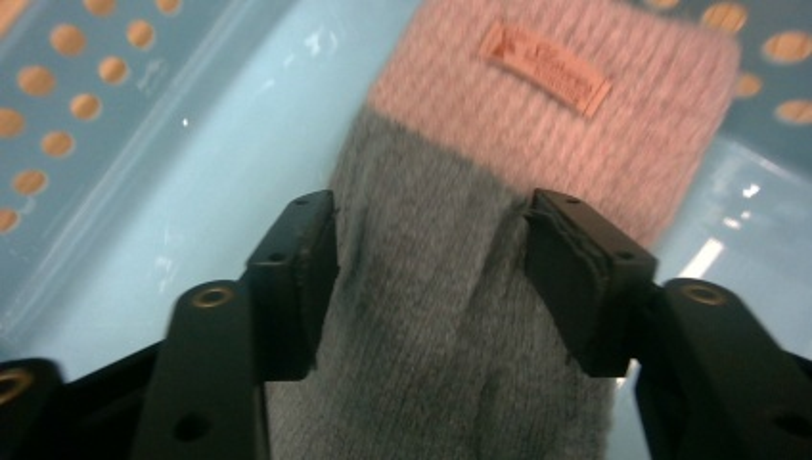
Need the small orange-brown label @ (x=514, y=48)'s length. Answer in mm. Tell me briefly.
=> The physical length of the small orange-brown label @ (x=514, y=48) comes to roughly 38 mm.
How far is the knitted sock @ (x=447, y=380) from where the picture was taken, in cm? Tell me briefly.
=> The knitted sock @ (x=447, y=380) appears at a camera distance of 11.0 cm.
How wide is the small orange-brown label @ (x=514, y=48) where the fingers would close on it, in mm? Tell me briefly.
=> In reality, the small orange-brown label @ (x=514, y=48) is 12 mm wide.
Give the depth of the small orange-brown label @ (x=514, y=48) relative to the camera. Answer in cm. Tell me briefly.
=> The camera sees the small orange-brown label @ (x=514, y=48) at a depth of 11.9 cm.
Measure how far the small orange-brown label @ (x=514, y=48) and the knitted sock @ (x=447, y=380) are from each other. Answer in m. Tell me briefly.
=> From the small orange-brown label @ (x=514, y=48) to the knitted sock @ (x=447, y=380) it is 0.095 m.
